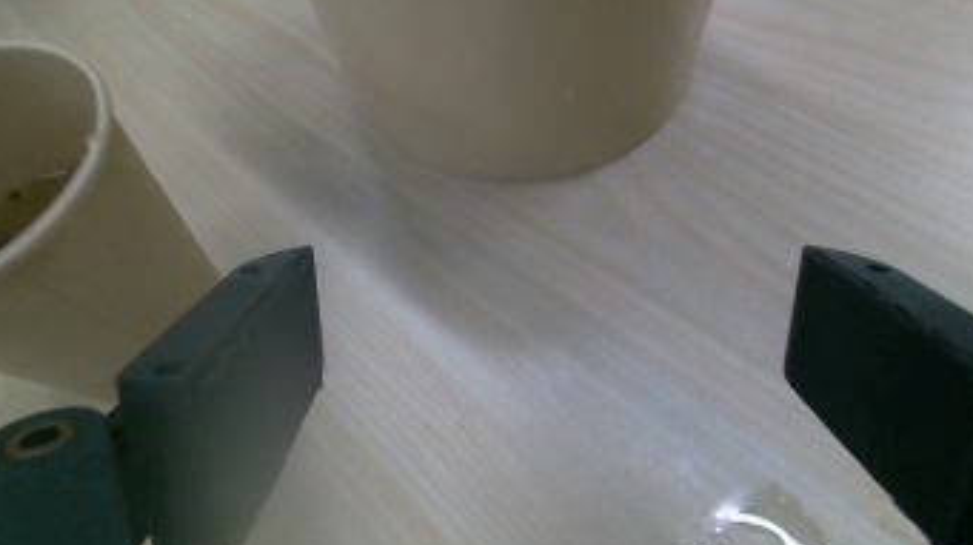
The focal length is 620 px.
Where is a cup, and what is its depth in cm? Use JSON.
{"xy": [52, 312], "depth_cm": 13.2}
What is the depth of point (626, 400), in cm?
17.4
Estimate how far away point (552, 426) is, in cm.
17.1
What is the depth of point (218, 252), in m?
0.209
